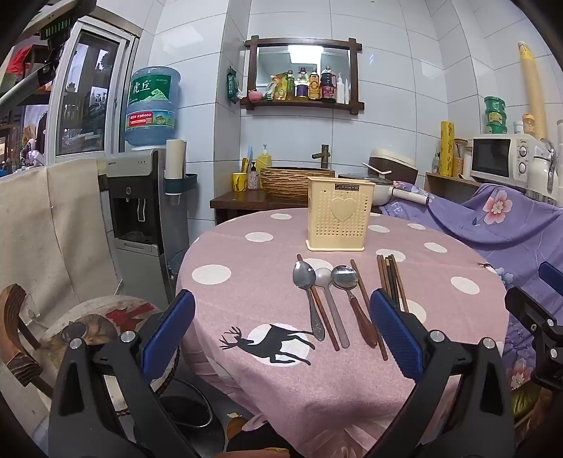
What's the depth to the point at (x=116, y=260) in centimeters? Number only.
87.9
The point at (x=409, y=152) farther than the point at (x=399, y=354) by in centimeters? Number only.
114.0
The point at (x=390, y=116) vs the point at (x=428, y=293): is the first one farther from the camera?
Yes
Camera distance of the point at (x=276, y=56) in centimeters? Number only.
112.5
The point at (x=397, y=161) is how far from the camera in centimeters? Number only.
102.1
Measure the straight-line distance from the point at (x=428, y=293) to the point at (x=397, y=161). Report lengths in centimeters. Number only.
94.5
